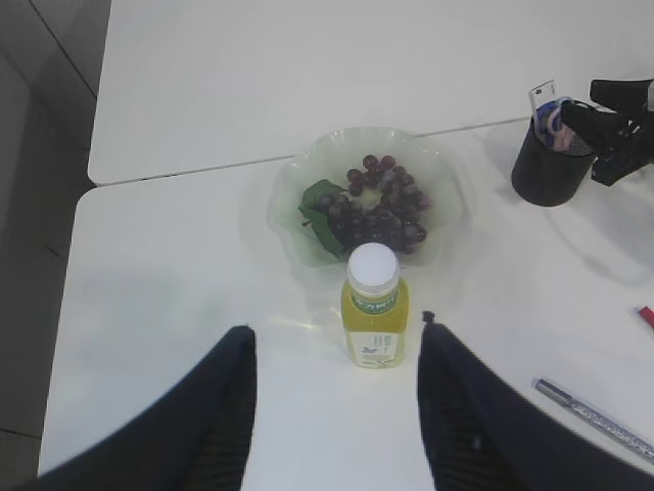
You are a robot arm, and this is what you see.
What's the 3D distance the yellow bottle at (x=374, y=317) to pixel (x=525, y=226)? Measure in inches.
11.3 inches

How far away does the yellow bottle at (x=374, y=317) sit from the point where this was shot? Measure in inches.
17.0 inches

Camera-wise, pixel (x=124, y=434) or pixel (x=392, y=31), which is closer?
Pixel (x=124, y=434)

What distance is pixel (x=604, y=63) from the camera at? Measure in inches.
29.3 inches

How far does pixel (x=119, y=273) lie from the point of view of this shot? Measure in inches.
25.5 inches

